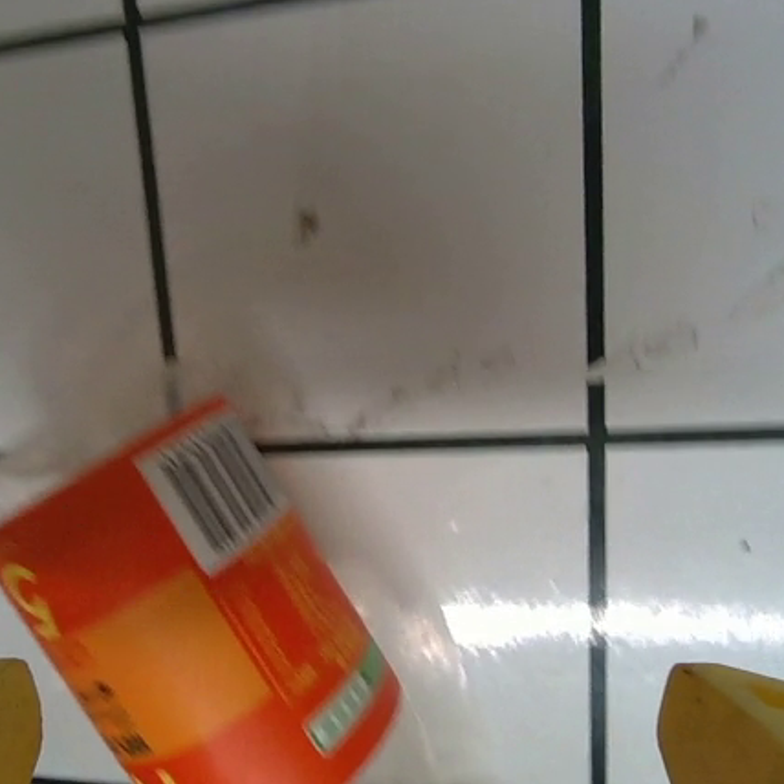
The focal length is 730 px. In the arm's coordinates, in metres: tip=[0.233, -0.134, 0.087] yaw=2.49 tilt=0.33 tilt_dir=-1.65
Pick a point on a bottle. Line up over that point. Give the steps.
Bottle: pixel (140, 533)
Spot straight below the gripper: (408, 512)
Error right in the image ≈ -0.042 m
Error up in the image ≈ 0.009 m (measured parallel to the ground, though from here the point appears below the landing spot)
Image right, in the arm's axes = (cos(yaw), sin(yaw)) = (cos(2.49), sin(2.49)) = (-0.795, 0.606)
Image up, in the arm's axes = (-sin(yaw), cos(yaw)) = (-0.606, -0.795)
Move = error right × image right + error up × image up = -0.042 × (-0.795, 0.606) + 0.009 × (-0.606, -0.795) = (0.028, -0.033) m
Target = tip + move = (0.233, -0.134) + (0.028, -0.033) = (0.261, -0.167) m
Distance to move = √(0.028² + (-0.033)²) = 0.043 m
Lined up before moving (within 0.02 m)? 0.043 ≥ 0.02, so no
